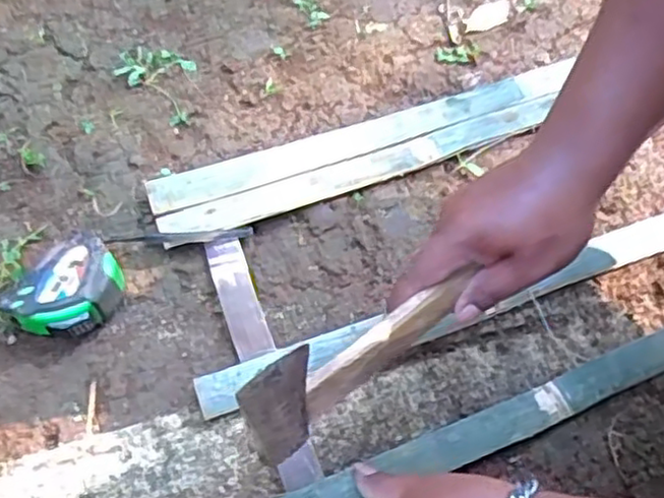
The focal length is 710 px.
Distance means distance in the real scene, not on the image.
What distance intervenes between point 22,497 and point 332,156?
0.355 meters

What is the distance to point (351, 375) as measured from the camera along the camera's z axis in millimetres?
423

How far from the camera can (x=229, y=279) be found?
1.857 feet

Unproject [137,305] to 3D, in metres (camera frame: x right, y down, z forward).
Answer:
(-0.155, 0.045, 0.566)

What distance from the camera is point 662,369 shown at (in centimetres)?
53.3

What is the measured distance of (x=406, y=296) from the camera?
0.440 metres

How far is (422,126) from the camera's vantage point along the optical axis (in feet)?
2.102

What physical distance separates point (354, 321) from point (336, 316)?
0.020m

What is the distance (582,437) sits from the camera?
1.700 ft

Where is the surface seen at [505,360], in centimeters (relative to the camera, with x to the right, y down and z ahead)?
(13.4, 8.5, 54.3)

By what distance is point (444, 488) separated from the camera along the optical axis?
41.7cm

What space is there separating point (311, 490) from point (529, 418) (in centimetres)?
16.2

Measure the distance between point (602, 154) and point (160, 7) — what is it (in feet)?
1.672

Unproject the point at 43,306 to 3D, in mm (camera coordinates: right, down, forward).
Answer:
(-211, 42, 520)

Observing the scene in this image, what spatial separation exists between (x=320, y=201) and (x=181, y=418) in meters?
0.210

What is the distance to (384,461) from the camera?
0.486 meters

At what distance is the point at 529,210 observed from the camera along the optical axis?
42.1 cm
